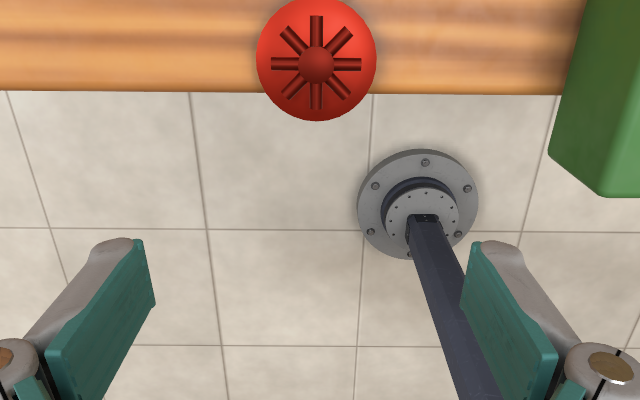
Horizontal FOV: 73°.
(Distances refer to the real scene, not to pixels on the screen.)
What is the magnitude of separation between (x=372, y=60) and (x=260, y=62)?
0.291 feet

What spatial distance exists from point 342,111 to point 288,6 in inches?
3.57

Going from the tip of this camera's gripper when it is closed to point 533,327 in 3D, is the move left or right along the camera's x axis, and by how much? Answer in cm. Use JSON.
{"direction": "right", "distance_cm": 5.1}

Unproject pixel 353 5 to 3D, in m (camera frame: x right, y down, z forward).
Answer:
(0.026, -0.151, 0.338)

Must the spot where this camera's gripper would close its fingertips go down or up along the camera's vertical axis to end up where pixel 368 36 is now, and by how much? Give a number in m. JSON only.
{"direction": "up", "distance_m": 0.148}

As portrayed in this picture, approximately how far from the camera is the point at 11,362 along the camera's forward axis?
0.282 feet

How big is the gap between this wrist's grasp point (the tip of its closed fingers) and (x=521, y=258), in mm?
61

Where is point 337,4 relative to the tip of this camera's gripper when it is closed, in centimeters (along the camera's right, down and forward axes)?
(1.7, -16.8, 19.2)

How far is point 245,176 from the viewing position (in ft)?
4.27

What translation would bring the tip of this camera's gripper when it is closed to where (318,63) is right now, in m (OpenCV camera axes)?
(0.003, -0.126, 0.199)

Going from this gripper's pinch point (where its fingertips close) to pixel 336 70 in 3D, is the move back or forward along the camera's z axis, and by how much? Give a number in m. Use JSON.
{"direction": "forward", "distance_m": 0.206}

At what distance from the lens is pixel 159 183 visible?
1.31 m

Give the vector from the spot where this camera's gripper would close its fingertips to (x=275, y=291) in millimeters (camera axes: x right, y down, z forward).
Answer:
(-149, 293, 1366)

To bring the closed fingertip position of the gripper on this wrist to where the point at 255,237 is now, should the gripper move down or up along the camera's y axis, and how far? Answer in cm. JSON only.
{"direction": "down", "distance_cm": 9.8}

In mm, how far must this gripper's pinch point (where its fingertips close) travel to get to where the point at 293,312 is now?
1461

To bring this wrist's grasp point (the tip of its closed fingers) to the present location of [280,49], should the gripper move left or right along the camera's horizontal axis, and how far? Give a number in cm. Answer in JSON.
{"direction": "left", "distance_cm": 2.7}

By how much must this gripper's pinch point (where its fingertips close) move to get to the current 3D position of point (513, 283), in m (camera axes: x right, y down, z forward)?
(0.052, -0.001, -0.025)

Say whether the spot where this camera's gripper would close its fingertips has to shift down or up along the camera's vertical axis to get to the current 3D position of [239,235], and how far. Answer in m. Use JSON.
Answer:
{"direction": "down", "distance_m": 0.092}

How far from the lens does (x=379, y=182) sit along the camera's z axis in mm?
1260

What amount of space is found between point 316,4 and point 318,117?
0.284 feet
